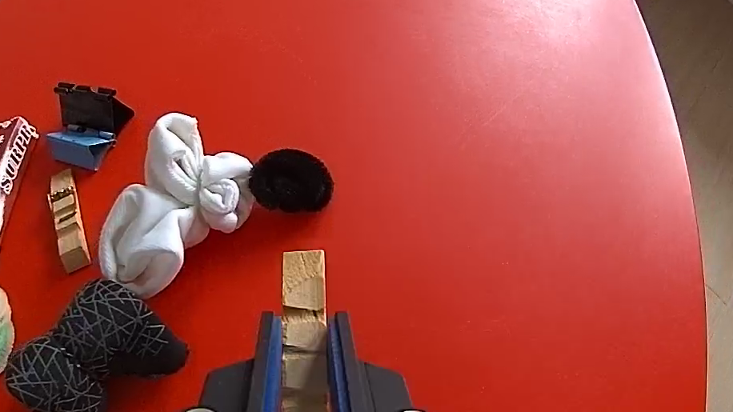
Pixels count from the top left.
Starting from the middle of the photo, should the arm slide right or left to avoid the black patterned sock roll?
right

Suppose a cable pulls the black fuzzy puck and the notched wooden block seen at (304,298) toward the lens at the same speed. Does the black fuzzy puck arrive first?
no

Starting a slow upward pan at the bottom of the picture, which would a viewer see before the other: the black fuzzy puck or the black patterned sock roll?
the black patterned sock roll

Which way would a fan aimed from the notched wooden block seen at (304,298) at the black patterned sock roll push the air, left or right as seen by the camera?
left

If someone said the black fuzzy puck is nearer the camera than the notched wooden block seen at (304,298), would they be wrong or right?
wrong

